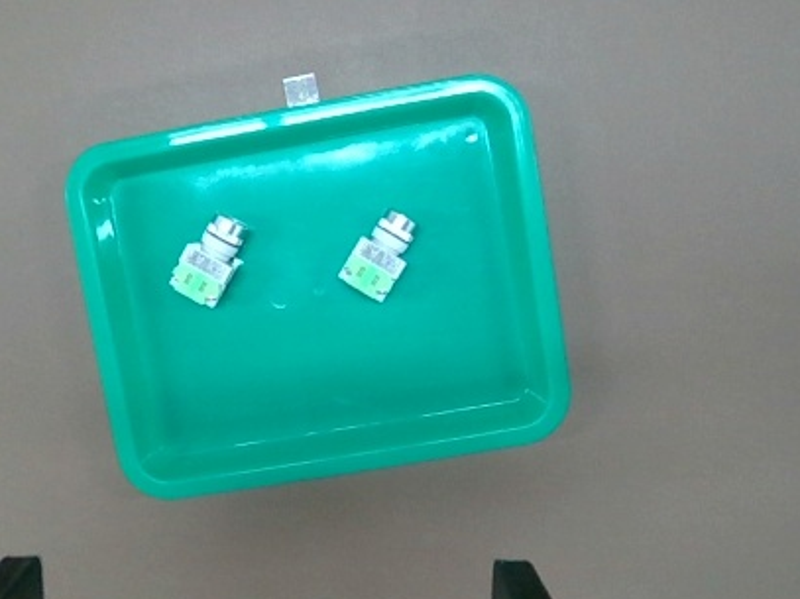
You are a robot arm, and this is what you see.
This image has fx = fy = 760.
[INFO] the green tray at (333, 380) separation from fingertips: 413 mm
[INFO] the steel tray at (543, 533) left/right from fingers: not in this picture
